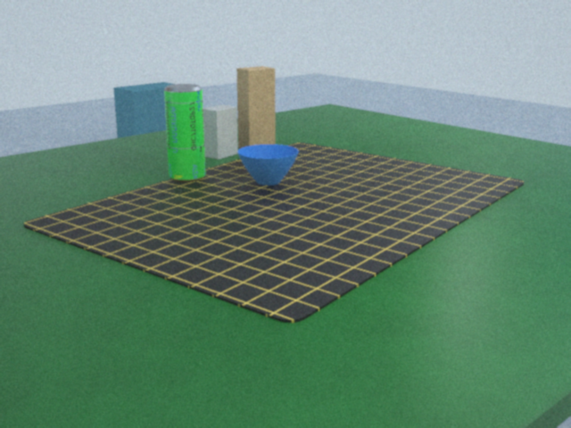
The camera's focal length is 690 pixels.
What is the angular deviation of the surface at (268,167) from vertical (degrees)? 28°.
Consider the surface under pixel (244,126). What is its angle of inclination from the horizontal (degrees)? 90°.
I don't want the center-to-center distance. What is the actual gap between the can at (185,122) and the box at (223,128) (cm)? 10.0 centimeters.
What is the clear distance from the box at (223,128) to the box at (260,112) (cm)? 2.5 centimeters.
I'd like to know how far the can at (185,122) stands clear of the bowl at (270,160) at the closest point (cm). 5.1 centimeters.
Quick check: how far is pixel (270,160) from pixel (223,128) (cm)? 21.3 centimeters.
